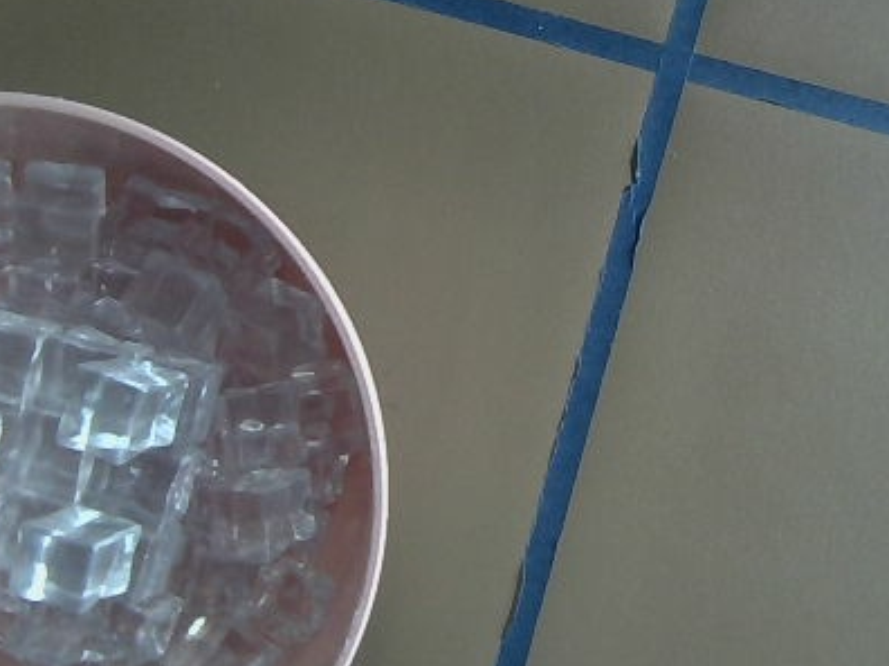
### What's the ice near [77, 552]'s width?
3.2 cm

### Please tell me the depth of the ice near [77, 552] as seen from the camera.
30.3 cm from the camera.

